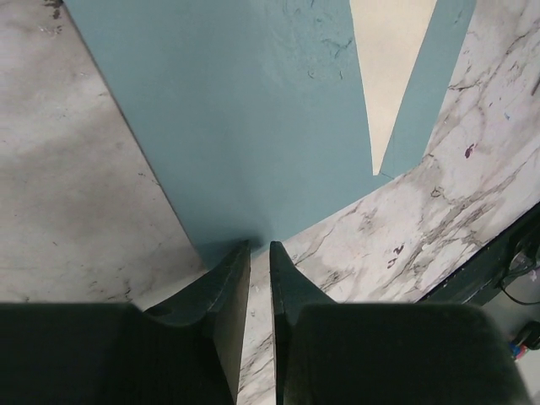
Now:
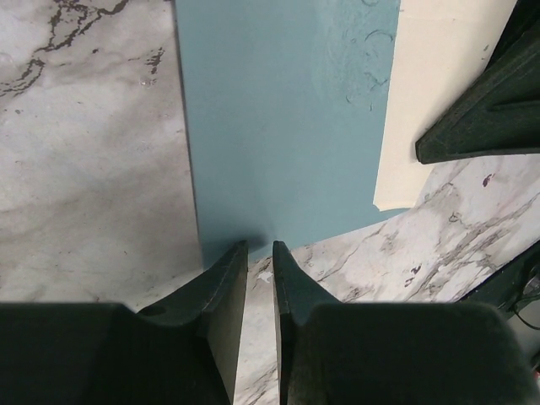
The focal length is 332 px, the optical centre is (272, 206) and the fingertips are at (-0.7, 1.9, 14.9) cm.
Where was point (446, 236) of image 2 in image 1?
[429, 213]
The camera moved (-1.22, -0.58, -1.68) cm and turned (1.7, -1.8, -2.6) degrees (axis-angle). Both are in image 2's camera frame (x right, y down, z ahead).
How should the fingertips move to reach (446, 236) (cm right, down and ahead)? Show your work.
Match in image 1: (429, 213)
Lens distortion: small
Without the rotation = (429, 213) rotated by (-1.7, 1.8, 2.6) degrees = (441, 231)
Shift in x = 441 - 446 = -5 px, too small to triangulate
Estimated depth ~ 24.1 cm
Right of the camera = (x - centre x) * depth / focal length = (446 - 272) * 24.1 / 332 = 12.6 cm
Down from the camera = (y - centre y) * depth / focal length = (236 - 206) * 24.1 / 332 = 2.2 cm
Offset = (right, down, depth) - fingertips = (12.6, 2.2, 24.1) - (-0.7, 1.9, 14.9) = (13.3, 0.3, 9.2) cm
Between the fingers? no
